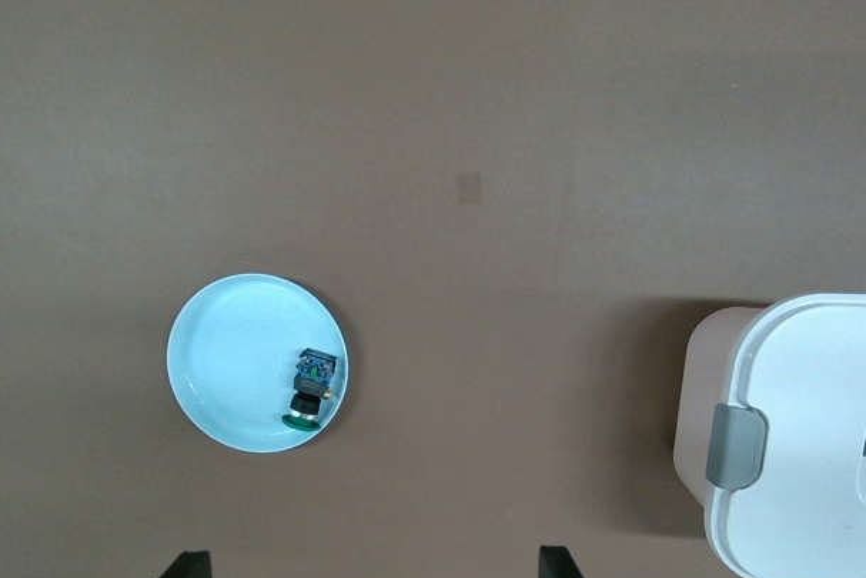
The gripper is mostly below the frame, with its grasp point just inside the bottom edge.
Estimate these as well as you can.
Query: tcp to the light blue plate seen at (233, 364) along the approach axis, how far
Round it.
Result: 0.41 meters.
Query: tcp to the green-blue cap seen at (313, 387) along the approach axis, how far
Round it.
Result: 0.38 meters.
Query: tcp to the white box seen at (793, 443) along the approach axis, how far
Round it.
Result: 0.24 meters.
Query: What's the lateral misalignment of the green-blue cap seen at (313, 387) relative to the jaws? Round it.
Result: 0.09 meters to the left.
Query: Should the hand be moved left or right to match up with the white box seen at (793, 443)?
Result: Right.
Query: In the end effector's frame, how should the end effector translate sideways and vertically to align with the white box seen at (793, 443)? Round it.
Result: 0.29 meters to the right and 0.03 meters down.
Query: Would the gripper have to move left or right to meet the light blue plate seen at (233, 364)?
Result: Left.
